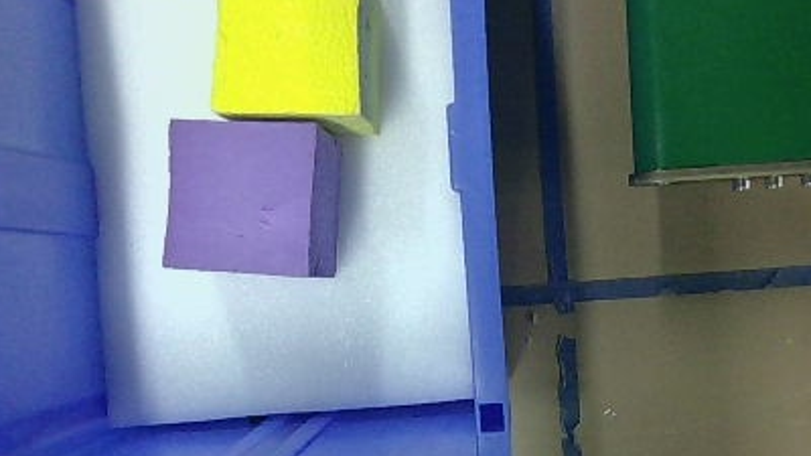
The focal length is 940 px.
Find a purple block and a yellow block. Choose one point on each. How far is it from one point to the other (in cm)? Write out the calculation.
Purple block: pixel (250, 199), depth: about 37.0 cm
Yellow block: pixel (292, 35), depth: about 36.5 cm
Offset across the image: about 6.6 cm
Depth offset = 37.0 - 36.5 = 0.5 cm
Straight-line distance = sqrt(offset across the image^2 + depth offset^2) = sqrt(6.6^2 + 0.5^2) = 6.6 cm
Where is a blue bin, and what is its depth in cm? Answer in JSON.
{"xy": [7, 254], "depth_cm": 36.6}
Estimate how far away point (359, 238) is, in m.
0.435
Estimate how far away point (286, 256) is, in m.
0.371
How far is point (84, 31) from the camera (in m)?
0.428
